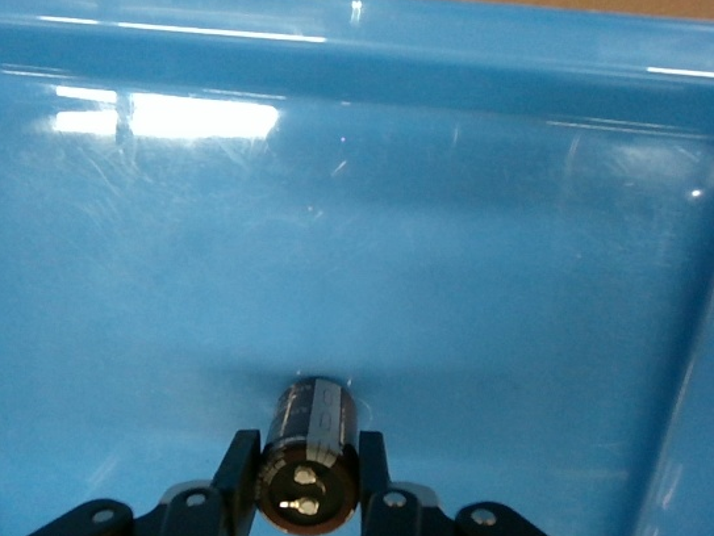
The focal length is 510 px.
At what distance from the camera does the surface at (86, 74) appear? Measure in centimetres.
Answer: ~15.7 cm
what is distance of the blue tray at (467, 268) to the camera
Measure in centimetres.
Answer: ~17.1 cm
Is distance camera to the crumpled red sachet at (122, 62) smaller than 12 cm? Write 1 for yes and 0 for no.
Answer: not in this picture
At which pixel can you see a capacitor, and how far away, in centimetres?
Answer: (312, 414), 15.5 cm
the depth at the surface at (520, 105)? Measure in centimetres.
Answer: ~15.3 cm
